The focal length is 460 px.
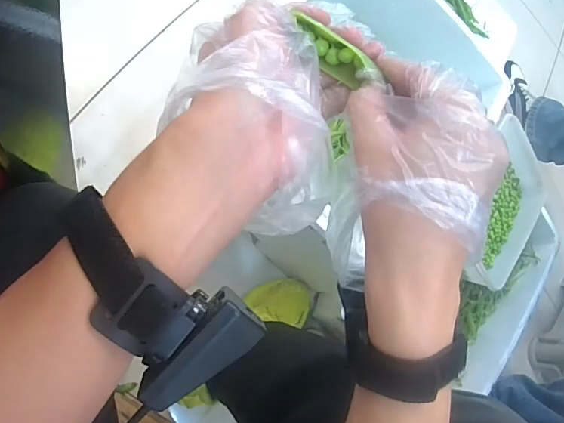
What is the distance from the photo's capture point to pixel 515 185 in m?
0.879

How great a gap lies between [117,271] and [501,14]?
1367mm

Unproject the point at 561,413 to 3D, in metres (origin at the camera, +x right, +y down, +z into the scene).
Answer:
(0.524, 0.323, 0.669)

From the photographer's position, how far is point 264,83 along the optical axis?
0.546ft

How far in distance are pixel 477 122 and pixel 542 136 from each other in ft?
3.099

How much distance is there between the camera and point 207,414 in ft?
2.491

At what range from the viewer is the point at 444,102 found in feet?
0.659

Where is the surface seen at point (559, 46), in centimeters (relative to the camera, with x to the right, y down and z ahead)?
(95.9, -61.0, 131.7)

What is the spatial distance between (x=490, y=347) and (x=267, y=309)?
1.597 ft

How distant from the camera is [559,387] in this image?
741mm

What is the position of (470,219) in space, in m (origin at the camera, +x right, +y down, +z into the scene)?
(0.087, 0.000, 0.201)

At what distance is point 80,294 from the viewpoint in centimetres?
17.2

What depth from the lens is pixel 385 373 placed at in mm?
218

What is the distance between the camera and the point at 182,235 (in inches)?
7.38

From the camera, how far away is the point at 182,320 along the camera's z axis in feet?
0.685
